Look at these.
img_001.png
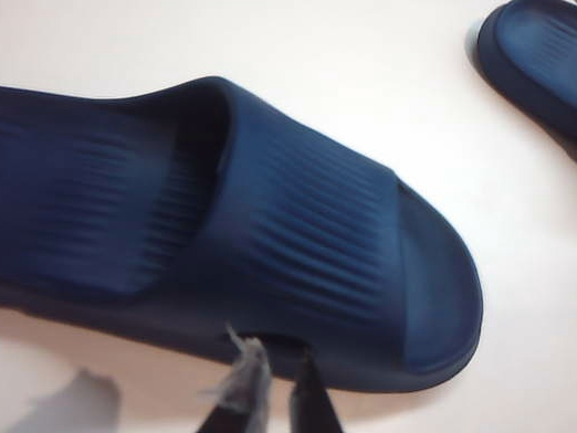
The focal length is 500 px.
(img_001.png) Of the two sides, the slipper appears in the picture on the left.
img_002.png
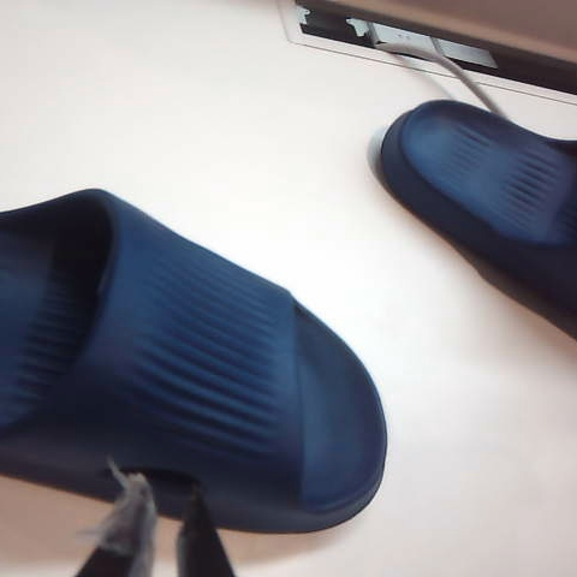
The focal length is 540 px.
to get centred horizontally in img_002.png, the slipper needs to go right.
